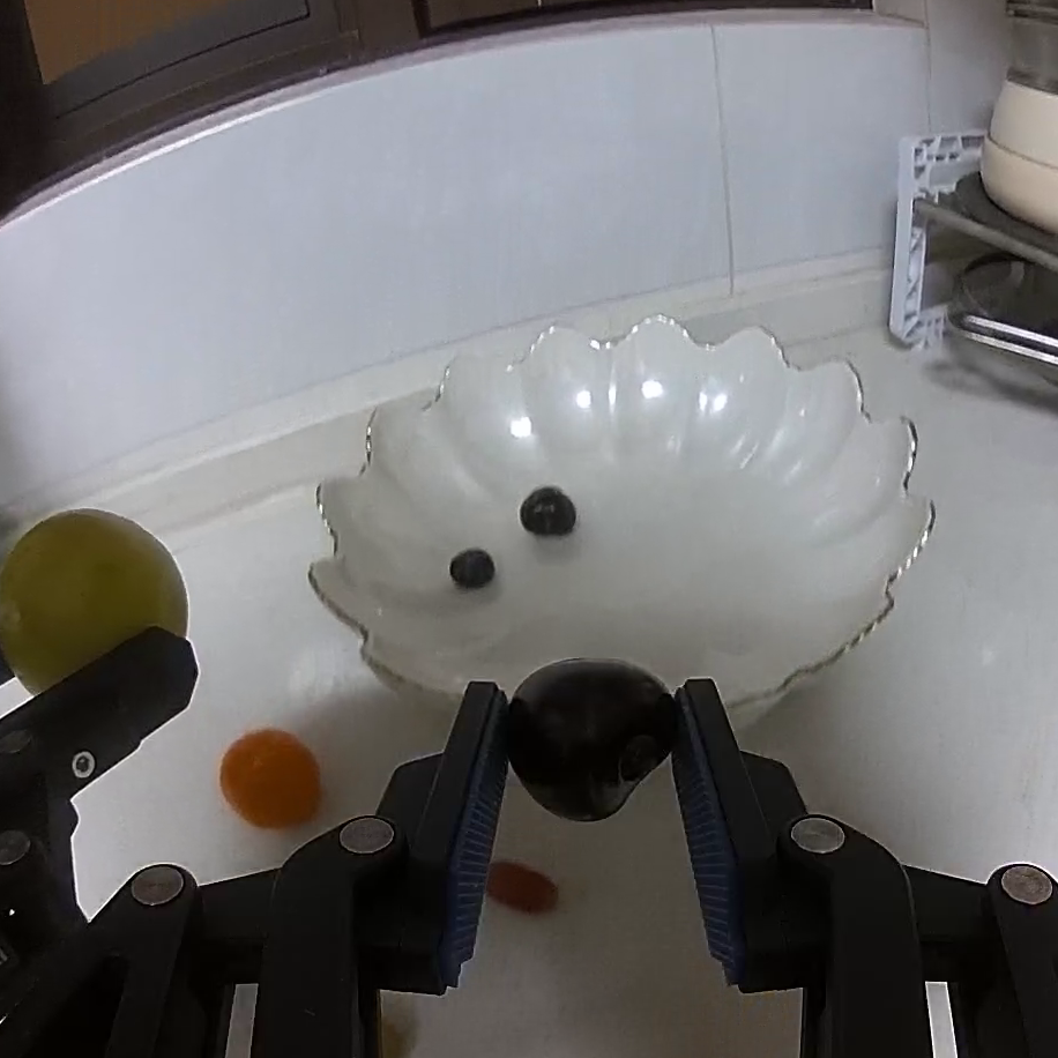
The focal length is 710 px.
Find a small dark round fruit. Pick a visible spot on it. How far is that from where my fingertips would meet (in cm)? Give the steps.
Where the fingertips would meet: pixel (595, 705), depth ≈ 12.9 cm
Small dark round fruit: pixel (594, 738), depth ≈ 11.0 cm
Forward = object depth - fingertip depth = 11.0 - 12.9 = -1.9 cm
Right of the fingertips ≈ 0.0 cm
Down from the fingertips ≈ 0.0 cm
Total distance = √(forward² + right² + down²) = √((-1.9)² + 0.0² + 0.0²) = 1.9 cm
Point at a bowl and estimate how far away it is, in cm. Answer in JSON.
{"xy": [695, 432], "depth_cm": 41.0}
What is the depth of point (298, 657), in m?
0.349
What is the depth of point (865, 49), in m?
0.407
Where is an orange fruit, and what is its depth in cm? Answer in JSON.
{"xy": [270, 775], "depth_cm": 25.8}
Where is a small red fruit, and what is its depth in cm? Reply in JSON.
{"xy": [522, 885], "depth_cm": 23.4}
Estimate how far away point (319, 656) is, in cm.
34.6
